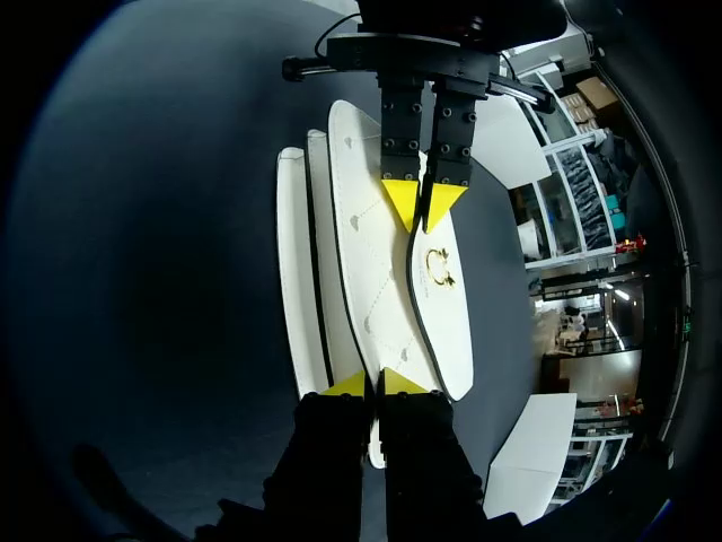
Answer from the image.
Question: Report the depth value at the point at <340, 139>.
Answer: 11.8 centimeters.

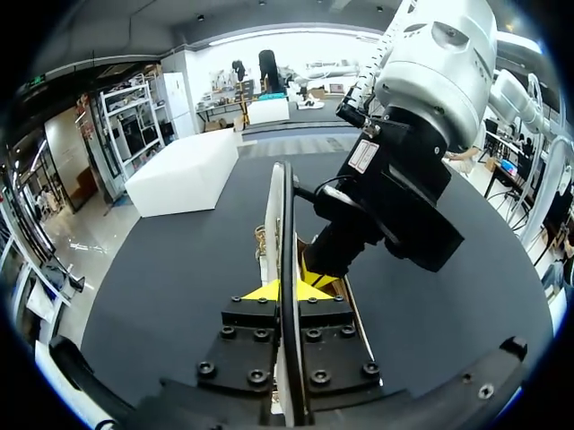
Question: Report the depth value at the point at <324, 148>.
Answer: 82.6 centimeters.

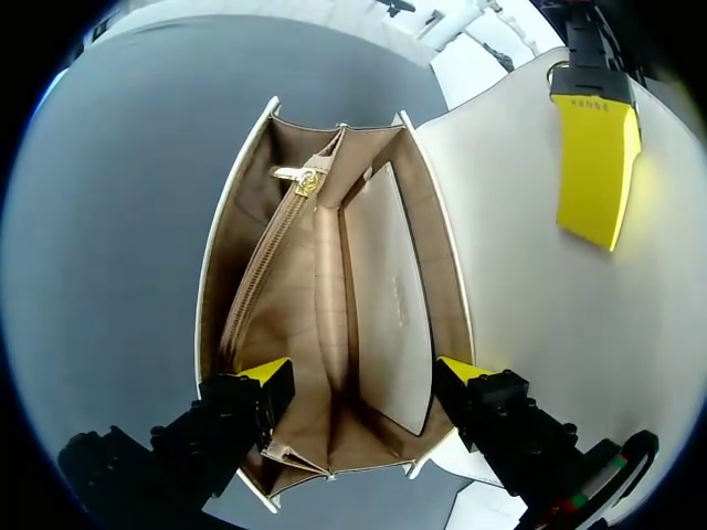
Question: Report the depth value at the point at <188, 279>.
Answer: 14.2 centimeters.

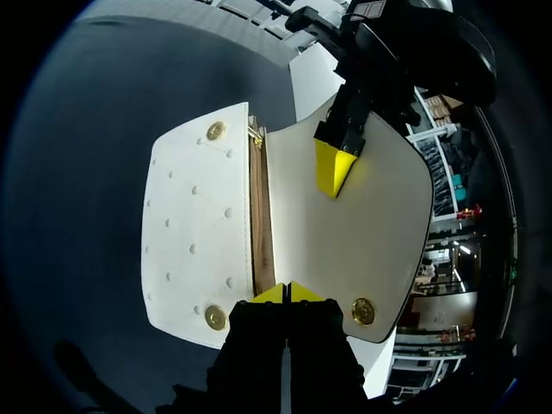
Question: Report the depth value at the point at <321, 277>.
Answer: 13.4 centimeters.

